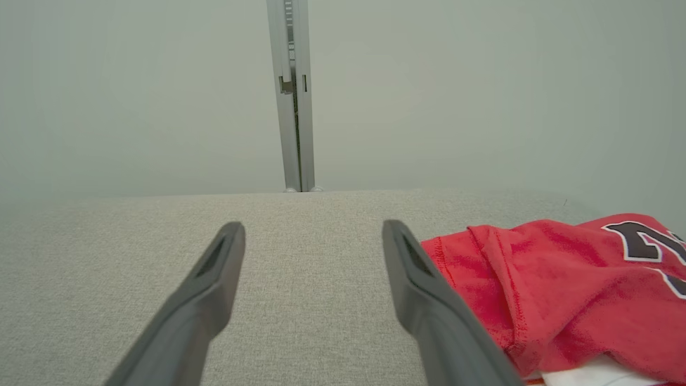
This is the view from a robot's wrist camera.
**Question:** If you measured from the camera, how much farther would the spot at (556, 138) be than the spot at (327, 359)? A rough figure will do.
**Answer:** 533 mm

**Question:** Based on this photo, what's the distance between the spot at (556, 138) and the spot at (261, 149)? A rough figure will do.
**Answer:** 645 mm

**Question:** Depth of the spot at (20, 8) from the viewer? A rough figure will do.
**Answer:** 643 mm

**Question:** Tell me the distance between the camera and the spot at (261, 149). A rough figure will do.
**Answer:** 808 mm

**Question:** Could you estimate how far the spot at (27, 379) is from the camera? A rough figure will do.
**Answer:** 236 mm

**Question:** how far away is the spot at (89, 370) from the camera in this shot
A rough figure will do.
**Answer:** 245 mm

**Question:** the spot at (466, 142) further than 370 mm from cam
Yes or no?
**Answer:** Yes

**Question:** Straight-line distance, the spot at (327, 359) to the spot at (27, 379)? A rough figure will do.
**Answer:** 239 mm

